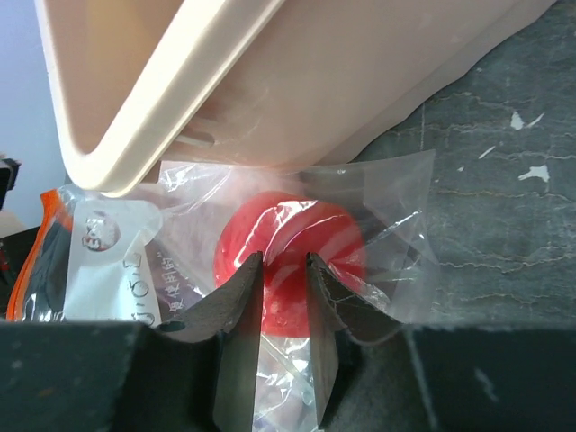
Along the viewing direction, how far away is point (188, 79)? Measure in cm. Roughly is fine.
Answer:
Approximately 8 cm
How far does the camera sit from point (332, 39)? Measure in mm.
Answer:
Approximately 92 mm
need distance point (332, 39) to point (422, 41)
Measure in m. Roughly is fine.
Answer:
Approximately 0.04 m
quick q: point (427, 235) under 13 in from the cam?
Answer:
Yes
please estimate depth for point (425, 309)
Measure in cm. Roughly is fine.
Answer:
Approximately 18 cm
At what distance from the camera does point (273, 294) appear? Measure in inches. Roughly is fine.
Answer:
Approximately 6 in
